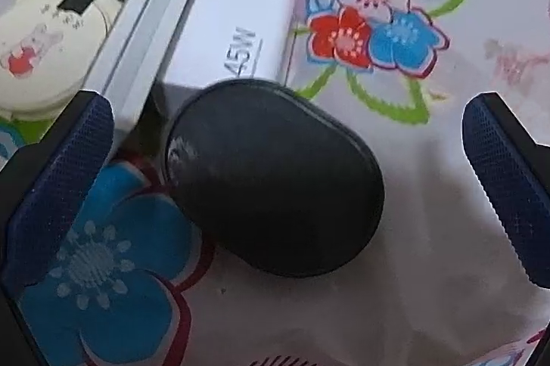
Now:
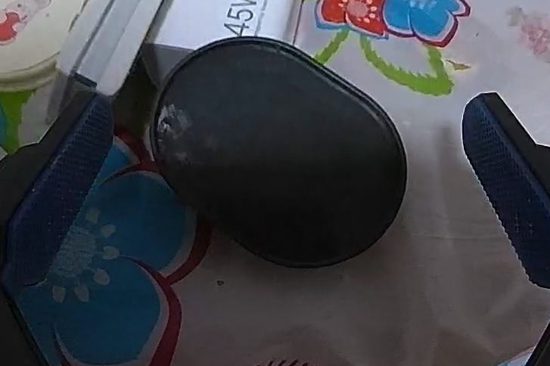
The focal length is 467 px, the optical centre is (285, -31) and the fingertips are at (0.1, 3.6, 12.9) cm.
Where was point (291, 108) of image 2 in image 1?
[284, 140]
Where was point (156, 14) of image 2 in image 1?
[164, 56]
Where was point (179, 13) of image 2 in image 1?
[184, 53]
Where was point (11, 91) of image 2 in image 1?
[31, 120]
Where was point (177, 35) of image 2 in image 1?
[183, 75]
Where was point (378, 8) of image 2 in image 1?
[364, 43]
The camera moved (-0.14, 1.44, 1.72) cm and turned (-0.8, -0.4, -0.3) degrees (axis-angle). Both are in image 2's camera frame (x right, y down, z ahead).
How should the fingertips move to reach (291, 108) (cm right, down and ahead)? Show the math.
Match in image 1: (284, 140)
Lens distortion: too large to triangulate
Estimated depth ≈ 12.0 cm
Right of the camera = (x - centre x) · depth / focal length = (291 - 285) · 12.0 / 467 = 0.2 cm
Down from the camera = (y - centre y) · depth / focal length = (108 - (-31)) · 12.0 / 467 = 3.6 cm
From the fingertips = (right, down, depth) - fingertips = (0.2, 3.6, 12.0) - (0.1, 3.6, 12.9) = (0.1, 0.0, -0.9) cm
Between the fingers? yes
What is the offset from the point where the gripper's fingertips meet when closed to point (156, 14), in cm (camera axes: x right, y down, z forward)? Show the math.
Match in image 1: (164, 56)
Lens distortion: too large to triangulate
Estimated depth ≈ 14.3 cm
Right of the camera ≈ -4.1 cm
Down from the camera ≈ 1.4 cm
From the fingertips = (right, down, depth) - fingertips = (-4.1, 1.4, 14.3) - (0.1, 3.6, 12.9) = (-4.2, -2.2, 1.4) cm
Between the fingers? no
